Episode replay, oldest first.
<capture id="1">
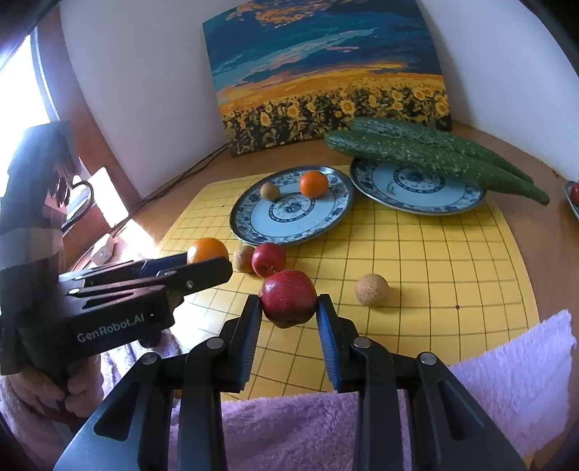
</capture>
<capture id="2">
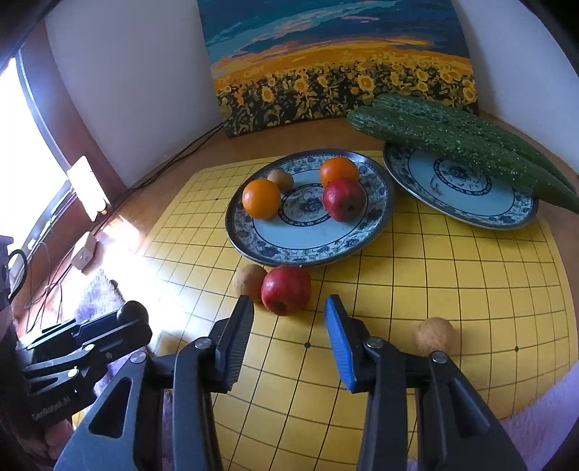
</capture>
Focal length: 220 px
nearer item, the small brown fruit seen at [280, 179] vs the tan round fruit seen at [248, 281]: The tan round fruit.
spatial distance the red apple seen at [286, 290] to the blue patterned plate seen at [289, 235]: 2.6 inches.
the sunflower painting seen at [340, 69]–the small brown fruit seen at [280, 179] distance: 10.2 inches.
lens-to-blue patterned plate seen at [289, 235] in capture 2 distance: 7.0 inches.
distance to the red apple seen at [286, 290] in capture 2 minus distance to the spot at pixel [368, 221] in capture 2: -1.6 inches.
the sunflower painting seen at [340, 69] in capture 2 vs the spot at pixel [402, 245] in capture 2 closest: The spot at pixel [402, 245] in capture 2.
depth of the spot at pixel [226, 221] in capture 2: 7.5 inches.
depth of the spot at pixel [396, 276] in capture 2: 5.3 inches.
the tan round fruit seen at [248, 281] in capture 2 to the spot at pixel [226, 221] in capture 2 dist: 3.0 inches.
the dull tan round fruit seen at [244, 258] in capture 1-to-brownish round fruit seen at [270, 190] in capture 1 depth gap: 2.8 inches.
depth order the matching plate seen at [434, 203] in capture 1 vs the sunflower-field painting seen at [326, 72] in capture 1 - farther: The sunflower-field painting.
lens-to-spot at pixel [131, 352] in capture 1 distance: 6.5 inches.
